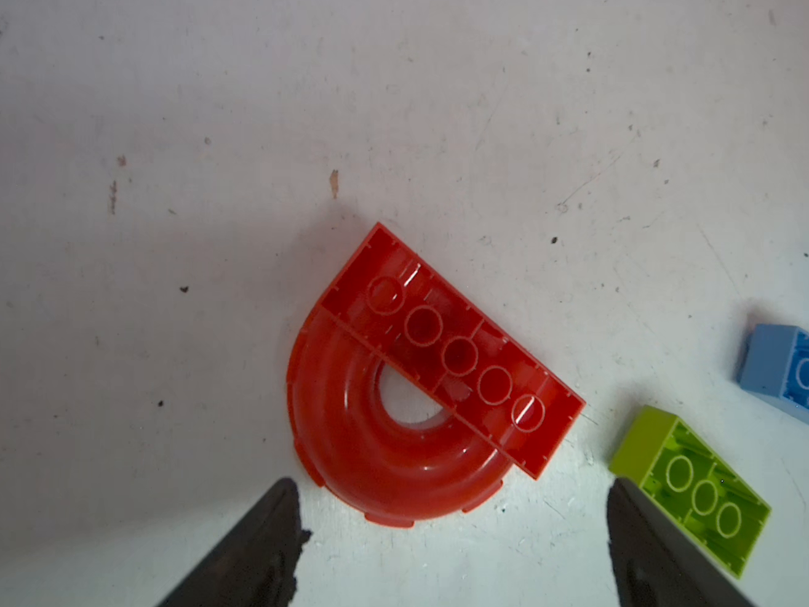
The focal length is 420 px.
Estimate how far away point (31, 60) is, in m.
0.129
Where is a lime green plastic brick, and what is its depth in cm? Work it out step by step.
Pixel: (664, 459)
Opposite edges: (628, 430), (756, 539)
Span in the image = sqrt((756 - 628)^2 + (539 - 430)^2) = 168 px
Real span ≈ 6.8 cm
Distance from the camera = focal length * real span / span in the image = 420 * 6.8 / 168 = 17.0 cm
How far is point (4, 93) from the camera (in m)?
0.126
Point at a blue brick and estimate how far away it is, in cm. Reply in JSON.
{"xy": [800, 375], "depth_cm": 19.3}
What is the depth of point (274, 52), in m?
0.149
